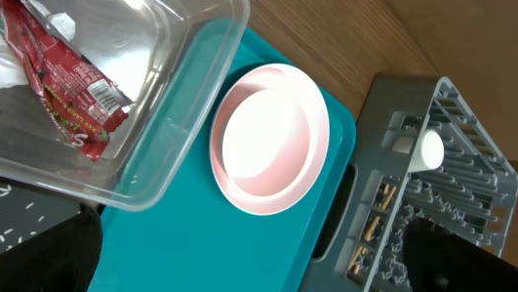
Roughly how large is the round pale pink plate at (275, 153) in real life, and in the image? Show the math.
Physical span ~ 18.3 cm
Edges: (269, 64), (269, 214)
Span in pixels = 214 - 64 = 150 px
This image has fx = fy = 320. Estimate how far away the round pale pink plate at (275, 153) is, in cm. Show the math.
Distance from the camera = focal length * physical span / span in pixels = 320 * 18.3 / 150 = 39.0 cm
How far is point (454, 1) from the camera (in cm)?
46.7
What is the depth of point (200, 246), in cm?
36.7
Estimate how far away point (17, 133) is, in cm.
25.5
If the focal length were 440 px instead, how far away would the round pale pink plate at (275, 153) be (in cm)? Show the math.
Distance from the camera = focal length * physical span / span in pixels = 440 * 18.3 / 150 = 53.7 cm
